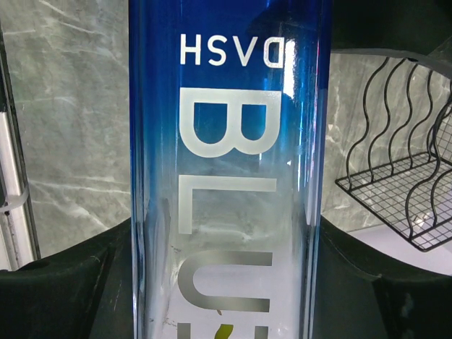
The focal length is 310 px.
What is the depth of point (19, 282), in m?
0.05
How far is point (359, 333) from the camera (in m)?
0.07
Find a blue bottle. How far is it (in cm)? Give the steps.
Pixel: (230, 57)
Opposite edges: (132, 173), (321, 173)
Size in pixels = 321 − 132 = 189 px
Real size ≈ 5.7 cm
Depth = focal length × real size ÷ size in pixels = 310 × 5.7 ÷ 189 = 9.3 cm
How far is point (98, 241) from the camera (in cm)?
9.5
